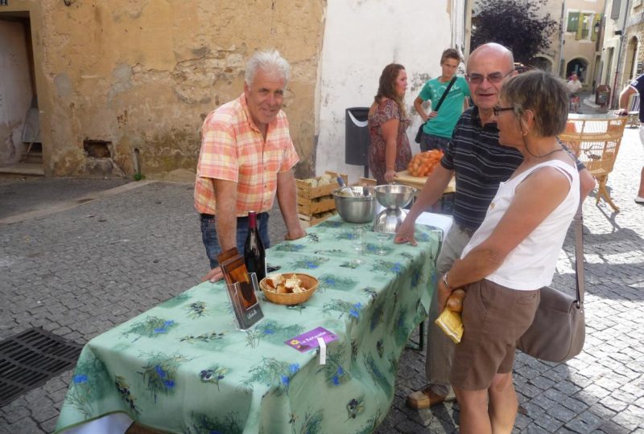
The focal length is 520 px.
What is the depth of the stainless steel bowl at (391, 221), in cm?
313.5
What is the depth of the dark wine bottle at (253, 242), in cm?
239.6
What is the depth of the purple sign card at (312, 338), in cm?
181.2
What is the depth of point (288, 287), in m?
2.092
